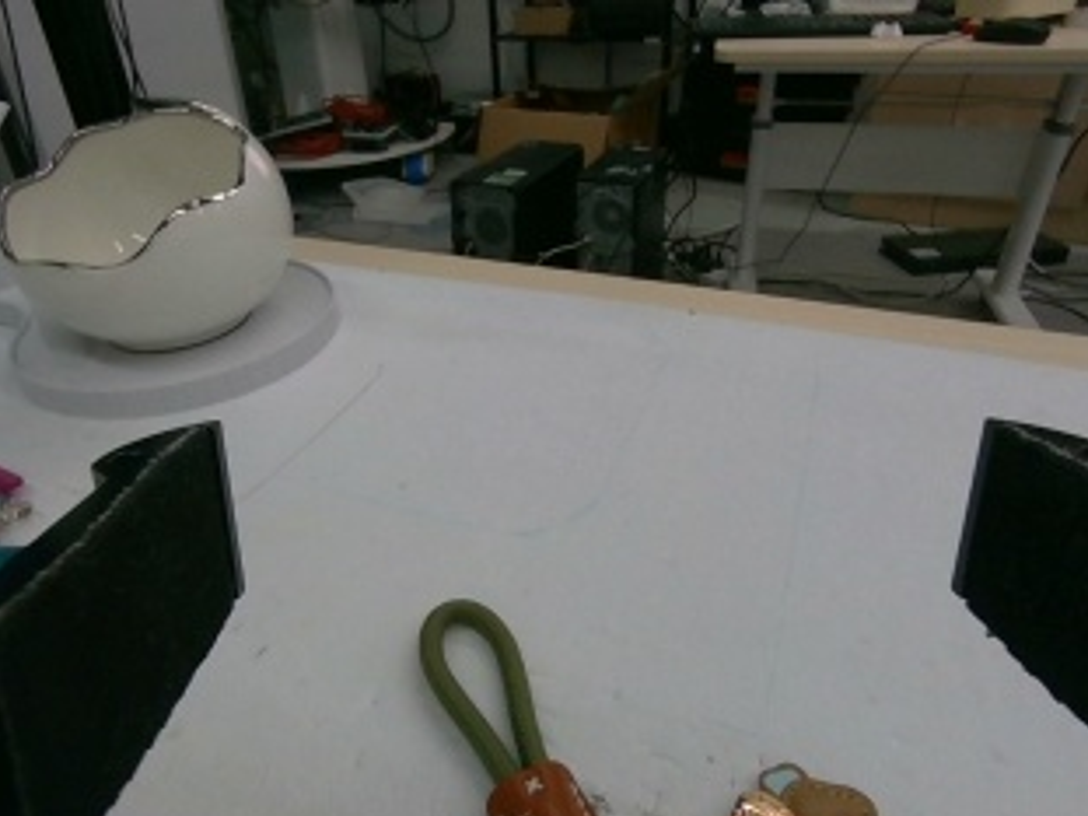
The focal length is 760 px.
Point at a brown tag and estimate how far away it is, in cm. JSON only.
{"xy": [537, 800], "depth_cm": 17.9}
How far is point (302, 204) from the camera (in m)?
2.678
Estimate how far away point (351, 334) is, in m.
0.413
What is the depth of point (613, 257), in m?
1.760
